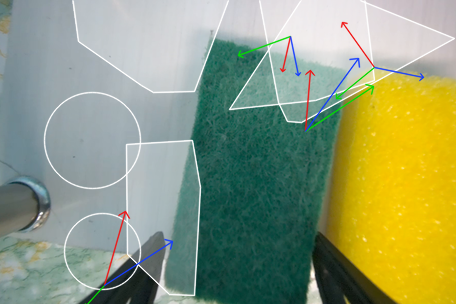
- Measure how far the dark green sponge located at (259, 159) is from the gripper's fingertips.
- Approx. 0.046 metres
